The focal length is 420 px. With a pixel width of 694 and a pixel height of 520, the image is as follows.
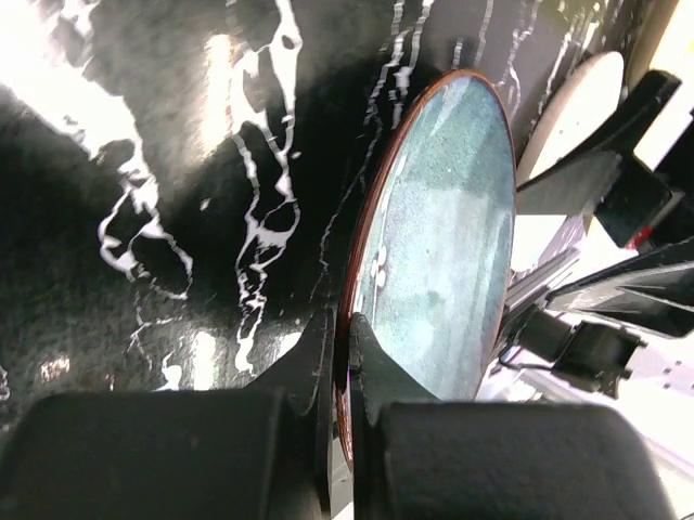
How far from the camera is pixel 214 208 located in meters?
0.138

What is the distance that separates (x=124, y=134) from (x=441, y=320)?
0.206m

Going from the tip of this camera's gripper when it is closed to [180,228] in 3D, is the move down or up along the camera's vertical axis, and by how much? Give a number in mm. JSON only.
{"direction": "up", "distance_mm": 31}

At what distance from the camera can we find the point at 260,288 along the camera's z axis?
0.569 feet

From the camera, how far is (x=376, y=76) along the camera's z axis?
0.551 feet

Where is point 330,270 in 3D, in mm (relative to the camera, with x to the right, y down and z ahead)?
(-9, 3, 205)

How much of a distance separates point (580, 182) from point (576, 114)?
11.2 cm

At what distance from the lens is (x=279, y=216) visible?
0.162 meters

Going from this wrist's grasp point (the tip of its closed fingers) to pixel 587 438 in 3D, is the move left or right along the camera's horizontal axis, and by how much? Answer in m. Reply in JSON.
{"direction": "right", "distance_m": 0.020}

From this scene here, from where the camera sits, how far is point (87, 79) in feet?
0.315

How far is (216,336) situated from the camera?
0.545 ft

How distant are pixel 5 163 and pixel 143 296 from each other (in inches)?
2.11

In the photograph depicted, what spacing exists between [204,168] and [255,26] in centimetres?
4.4

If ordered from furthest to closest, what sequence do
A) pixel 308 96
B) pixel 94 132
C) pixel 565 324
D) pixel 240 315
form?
pixel 565 324, pixel 240 315, pixel 308 96, pixel 94 132

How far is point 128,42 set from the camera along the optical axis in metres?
0.099

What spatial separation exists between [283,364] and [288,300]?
0.330ft

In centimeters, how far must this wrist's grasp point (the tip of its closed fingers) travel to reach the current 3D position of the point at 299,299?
5.3

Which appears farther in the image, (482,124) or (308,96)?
(482,124)

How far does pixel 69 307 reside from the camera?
0.383 ft

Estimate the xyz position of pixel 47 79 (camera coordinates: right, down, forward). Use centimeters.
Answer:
(-6.5, -4.0, 9.1)

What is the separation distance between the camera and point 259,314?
0.180 m

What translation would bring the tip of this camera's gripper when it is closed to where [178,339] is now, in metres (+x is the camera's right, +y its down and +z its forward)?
(-0.060, 0.008, 0.003)

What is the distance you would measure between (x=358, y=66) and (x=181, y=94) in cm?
7.2

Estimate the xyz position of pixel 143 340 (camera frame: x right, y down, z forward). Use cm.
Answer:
(-6.9, 2.6, 14.1)

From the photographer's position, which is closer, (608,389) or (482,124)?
(482,124)

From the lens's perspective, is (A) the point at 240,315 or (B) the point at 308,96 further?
(A) the point at 240,315

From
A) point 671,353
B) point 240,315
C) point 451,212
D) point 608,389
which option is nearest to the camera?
point 240,315
